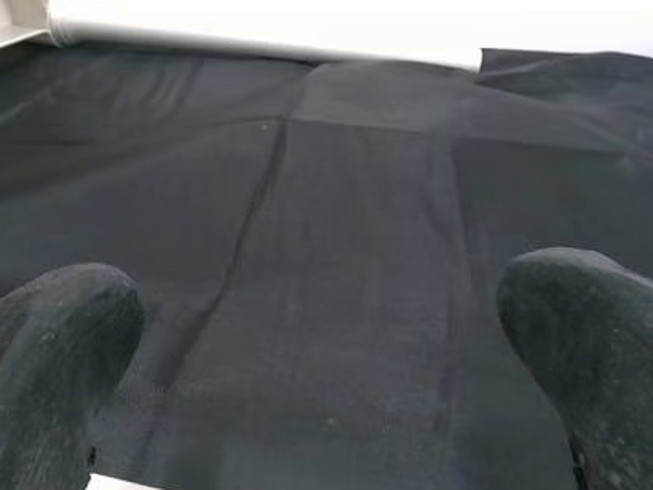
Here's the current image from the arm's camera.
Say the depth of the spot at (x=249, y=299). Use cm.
around 22.1 cm

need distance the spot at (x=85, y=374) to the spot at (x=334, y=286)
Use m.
around 0.160 m

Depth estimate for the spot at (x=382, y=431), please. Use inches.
around 6.6 in

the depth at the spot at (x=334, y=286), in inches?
around 9.3 in

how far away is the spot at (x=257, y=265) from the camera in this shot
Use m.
around 0.244 m

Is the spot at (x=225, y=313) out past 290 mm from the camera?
no

